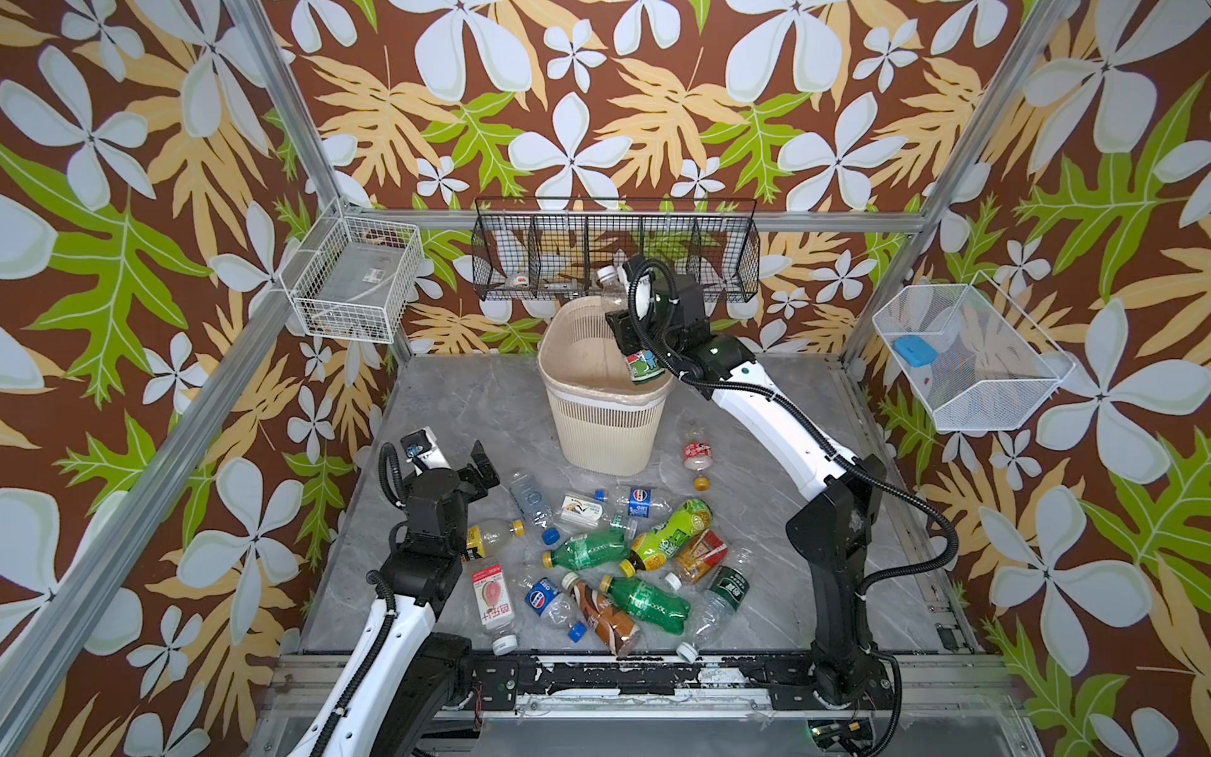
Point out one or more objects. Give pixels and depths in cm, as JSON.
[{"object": "black base rail", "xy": [527, 684], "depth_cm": 76.4}]
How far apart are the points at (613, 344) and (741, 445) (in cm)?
37.4
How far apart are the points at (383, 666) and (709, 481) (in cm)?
68.0
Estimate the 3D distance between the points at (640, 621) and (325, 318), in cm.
74.4
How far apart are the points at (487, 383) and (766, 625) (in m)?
0.815
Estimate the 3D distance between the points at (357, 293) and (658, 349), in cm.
56.0
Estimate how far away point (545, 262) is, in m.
1.007
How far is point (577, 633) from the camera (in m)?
0.776
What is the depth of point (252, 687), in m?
0.715
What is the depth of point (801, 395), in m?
1.158
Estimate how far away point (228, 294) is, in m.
0.669
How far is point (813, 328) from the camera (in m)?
1.190
